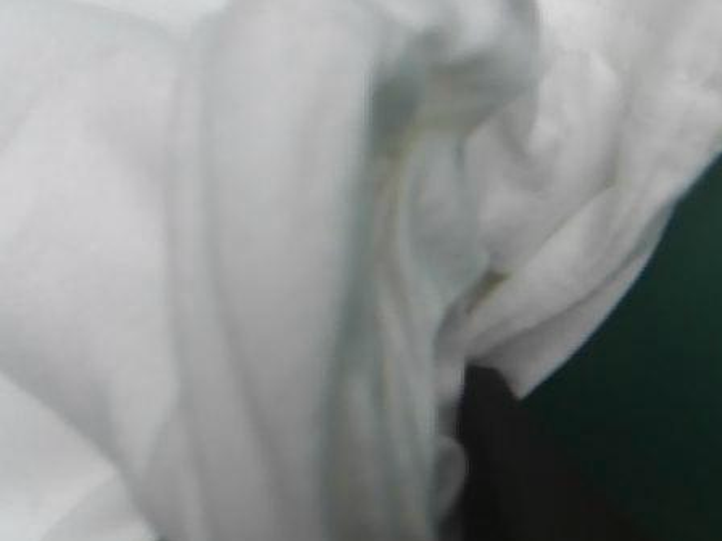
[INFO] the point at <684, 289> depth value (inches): 4.3
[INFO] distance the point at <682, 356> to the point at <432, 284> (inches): 1.5
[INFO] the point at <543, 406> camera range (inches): 4.8
